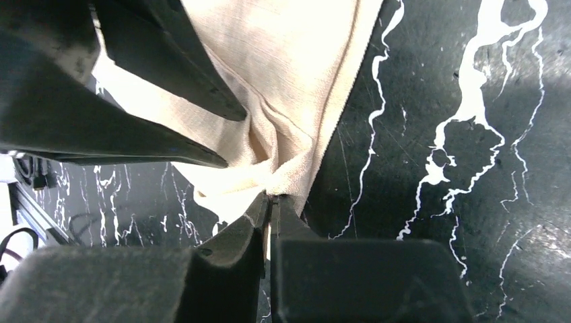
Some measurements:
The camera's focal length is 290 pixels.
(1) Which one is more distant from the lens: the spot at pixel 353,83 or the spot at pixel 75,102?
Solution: The spot at pixel 353,83 is deeper.
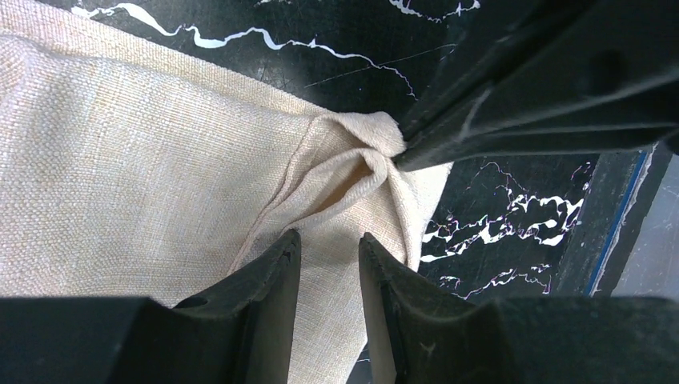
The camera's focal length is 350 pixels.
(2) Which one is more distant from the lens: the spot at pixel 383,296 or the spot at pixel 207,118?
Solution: The spot at pixel 207,118 is deeper.
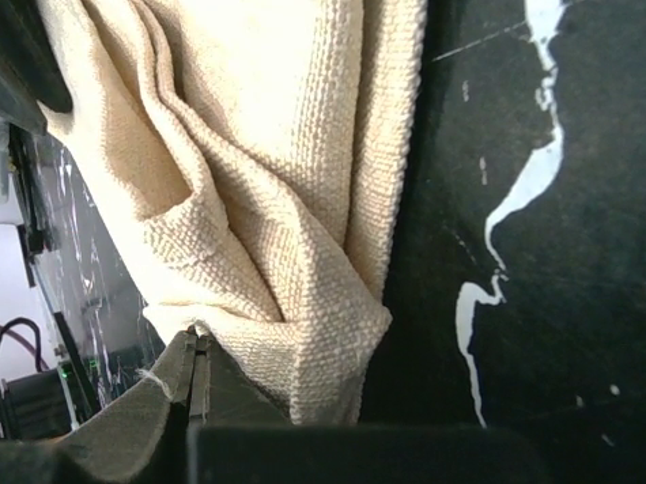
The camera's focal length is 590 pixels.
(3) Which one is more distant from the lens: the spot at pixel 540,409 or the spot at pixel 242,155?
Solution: The spot at pixel 242,155 is deeper.
